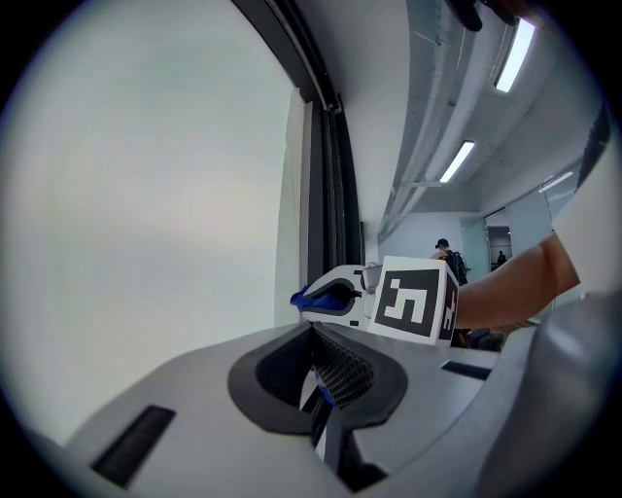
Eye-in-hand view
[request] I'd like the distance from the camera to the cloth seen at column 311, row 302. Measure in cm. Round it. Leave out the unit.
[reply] 22
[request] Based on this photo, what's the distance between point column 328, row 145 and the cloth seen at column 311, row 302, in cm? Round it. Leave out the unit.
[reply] 36
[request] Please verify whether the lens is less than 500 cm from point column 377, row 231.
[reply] Yep
